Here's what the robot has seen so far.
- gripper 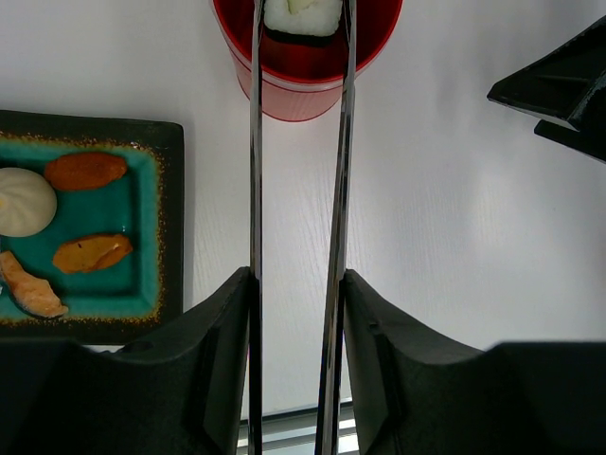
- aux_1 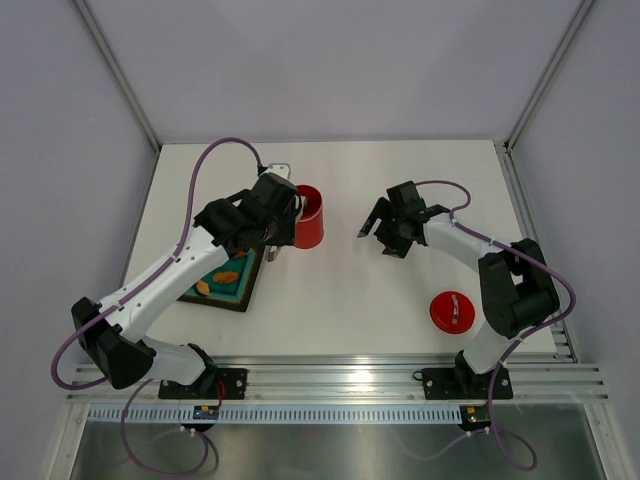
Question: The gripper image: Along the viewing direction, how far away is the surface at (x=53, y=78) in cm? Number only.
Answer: 32.2

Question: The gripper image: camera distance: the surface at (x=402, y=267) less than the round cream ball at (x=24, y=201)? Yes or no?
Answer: No

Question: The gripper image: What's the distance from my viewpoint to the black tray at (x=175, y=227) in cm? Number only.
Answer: 33.4

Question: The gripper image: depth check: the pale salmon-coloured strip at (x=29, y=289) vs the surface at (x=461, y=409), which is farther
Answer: pale salmon-coloured strip at (x=29, y=289)

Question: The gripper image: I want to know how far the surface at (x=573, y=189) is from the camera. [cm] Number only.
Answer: 38.3

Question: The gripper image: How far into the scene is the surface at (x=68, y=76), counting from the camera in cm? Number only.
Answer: 32.3

